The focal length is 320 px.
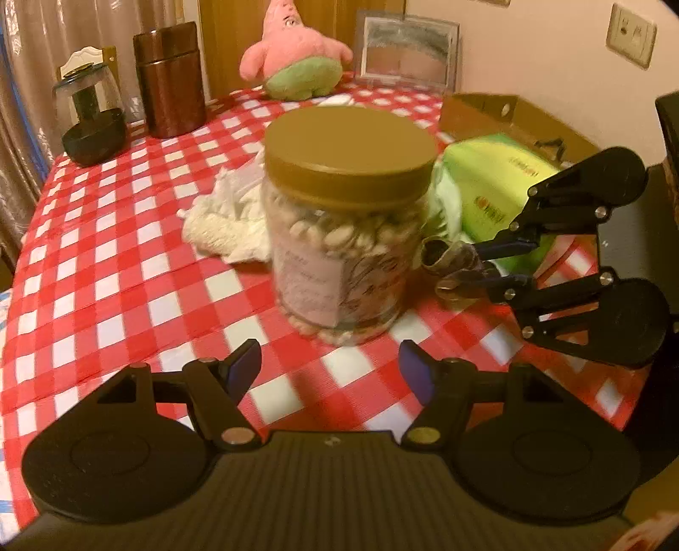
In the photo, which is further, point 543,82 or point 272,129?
point 543,82

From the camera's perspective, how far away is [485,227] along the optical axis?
0.258 meters

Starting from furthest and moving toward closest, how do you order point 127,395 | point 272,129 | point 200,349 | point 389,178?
point 200,349
point 272,129
point 389,178
point 127,395

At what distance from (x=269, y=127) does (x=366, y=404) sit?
7.04 inches

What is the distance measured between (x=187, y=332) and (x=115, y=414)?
17.5 cm

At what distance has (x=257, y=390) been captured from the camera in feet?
0.644

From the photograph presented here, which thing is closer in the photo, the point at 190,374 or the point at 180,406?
the point at 190,374

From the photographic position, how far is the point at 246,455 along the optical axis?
0.175 ft

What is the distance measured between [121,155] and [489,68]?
0.721 m

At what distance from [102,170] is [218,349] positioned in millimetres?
394

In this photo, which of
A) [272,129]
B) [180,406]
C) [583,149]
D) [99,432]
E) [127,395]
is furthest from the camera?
[583,149]

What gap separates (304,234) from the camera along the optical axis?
156 mm

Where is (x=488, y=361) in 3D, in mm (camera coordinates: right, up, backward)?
(117, -70, -208)

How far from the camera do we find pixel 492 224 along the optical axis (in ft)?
0.823

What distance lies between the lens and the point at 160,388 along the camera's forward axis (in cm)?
8.0

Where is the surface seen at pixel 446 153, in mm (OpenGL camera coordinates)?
(105, 105, -263)

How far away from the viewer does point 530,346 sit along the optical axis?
0.212 metres

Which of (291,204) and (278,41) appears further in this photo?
(278,41)

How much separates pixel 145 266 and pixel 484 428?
0.297 meters

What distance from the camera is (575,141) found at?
0.398 meters

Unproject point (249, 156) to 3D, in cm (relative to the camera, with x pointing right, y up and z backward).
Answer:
(-11.0, 15.0, -39.7)

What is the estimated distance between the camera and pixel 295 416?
0.186 m

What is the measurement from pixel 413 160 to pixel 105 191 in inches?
16.21
